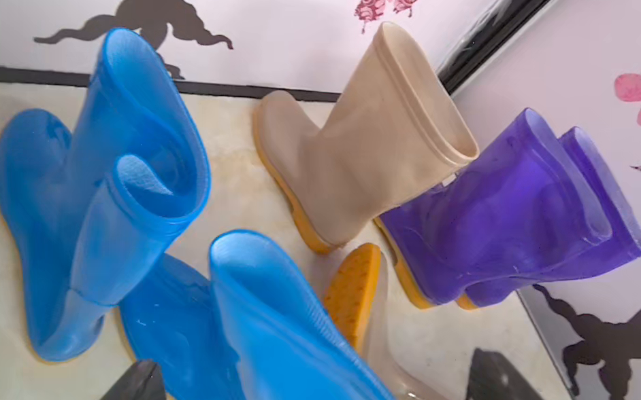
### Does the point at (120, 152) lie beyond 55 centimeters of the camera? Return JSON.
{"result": false}

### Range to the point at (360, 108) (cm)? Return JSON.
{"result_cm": 50}

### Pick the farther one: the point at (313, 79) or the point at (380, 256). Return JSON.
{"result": "point at (313, 79)"}

